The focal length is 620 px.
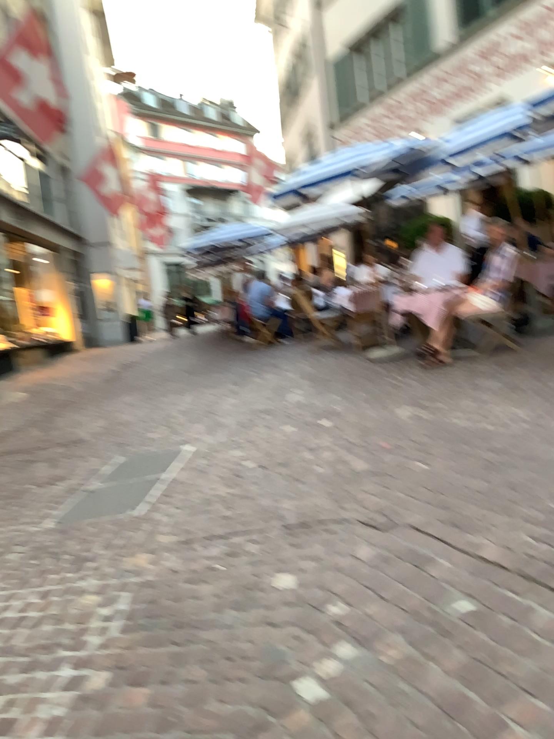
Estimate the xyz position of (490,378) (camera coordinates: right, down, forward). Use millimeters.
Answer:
(1575, 123, 4508)

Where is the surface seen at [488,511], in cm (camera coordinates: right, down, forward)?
(99, 70, 286)

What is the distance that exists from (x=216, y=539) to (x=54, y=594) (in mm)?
797

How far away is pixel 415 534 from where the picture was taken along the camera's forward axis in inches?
109

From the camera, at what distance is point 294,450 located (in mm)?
4309

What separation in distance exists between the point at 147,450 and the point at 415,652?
11.0ft

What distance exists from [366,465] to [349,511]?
0.66 m

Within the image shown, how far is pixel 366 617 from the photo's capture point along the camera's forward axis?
7.38 feet

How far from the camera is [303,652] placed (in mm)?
2139

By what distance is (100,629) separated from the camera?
99.2 inches

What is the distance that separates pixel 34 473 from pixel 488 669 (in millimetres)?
3966

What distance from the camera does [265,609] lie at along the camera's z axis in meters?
2.44

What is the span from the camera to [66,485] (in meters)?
4.52

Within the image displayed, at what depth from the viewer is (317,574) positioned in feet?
8.57

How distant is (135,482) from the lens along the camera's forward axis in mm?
4270

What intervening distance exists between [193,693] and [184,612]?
50cm

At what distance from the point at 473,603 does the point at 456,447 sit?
1.65 meters

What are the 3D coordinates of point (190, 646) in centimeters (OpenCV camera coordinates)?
(-32, 106, 229)
